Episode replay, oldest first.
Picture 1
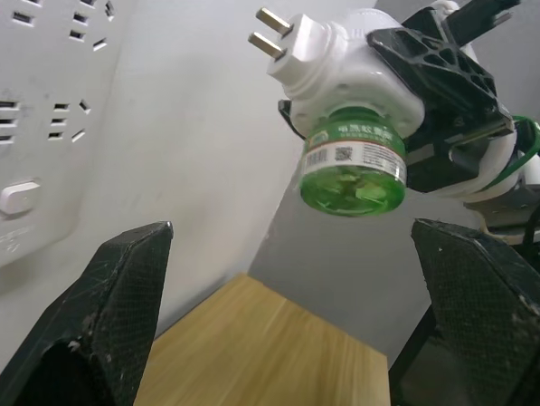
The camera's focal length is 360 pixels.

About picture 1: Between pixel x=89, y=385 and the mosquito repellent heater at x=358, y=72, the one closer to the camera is pixel x=89, y=385.
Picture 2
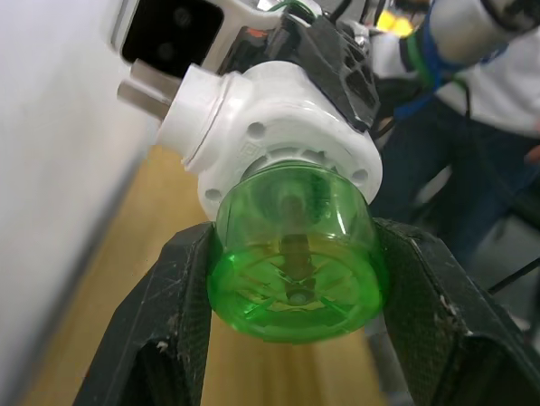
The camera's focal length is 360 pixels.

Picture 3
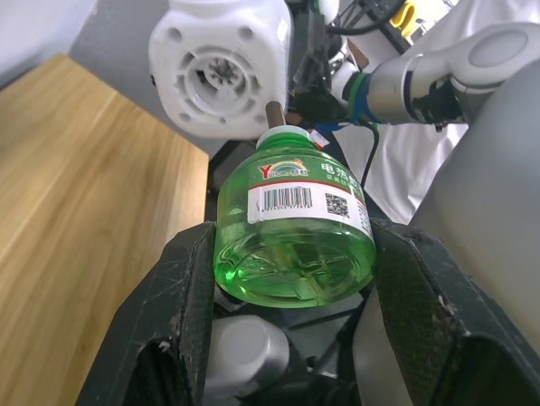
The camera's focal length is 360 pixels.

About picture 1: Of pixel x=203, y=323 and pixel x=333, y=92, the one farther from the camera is pixel x=203, y=323.
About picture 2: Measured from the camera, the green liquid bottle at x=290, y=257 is 8 cm away.
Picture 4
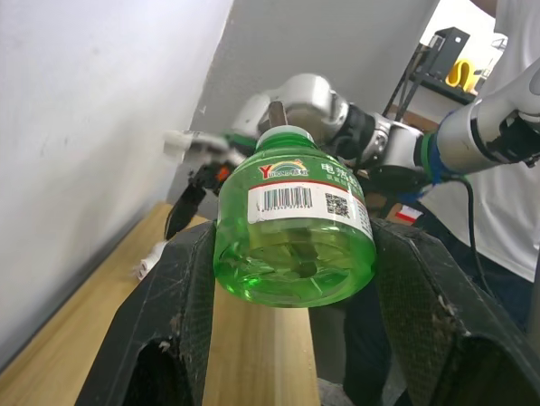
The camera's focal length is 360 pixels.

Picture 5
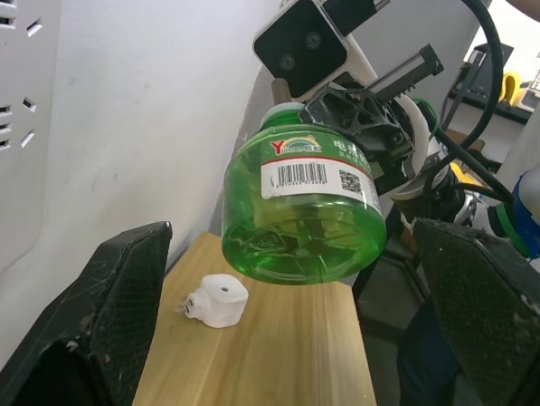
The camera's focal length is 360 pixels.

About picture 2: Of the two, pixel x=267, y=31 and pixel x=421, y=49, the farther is pixel x=421, y=49.
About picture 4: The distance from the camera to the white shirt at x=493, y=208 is 79 cm.
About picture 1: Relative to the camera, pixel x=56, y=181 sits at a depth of 17 cm.
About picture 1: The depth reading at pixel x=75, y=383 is 6 cm.
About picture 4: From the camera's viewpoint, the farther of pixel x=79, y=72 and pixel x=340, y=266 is pixel x=79, y=72.
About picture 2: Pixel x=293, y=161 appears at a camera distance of 10 cm.
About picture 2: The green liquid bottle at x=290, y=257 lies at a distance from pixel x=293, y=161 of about 3 cm.
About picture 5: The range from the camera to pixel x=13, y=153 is 15 cm.
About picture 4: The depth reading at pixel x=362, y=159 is 37 cm.
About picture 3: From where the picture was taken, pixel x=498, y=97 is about 26 cm away.
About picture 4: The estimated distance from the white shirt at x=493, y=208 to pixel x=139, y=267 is 74 cm.
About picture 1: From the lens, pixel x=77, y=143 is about 17 cm away.
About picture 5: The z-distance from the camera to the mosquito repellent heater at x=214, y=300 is 42 cm.
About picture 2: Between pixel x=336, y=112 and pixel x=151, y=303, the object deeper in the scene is pixel x=336, y=112.
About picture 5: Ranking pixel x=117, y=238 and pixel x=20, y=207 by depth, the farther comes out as pixel x=20, y=207.
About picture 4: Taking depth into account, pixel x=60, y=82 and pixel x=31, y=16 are 5 cm apart.
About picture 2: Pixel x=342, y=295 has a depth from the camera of 9 cm.
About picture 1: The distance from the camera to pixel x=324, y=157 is 14 cm.
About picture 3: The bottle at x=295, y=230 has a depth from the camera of 8 cm.
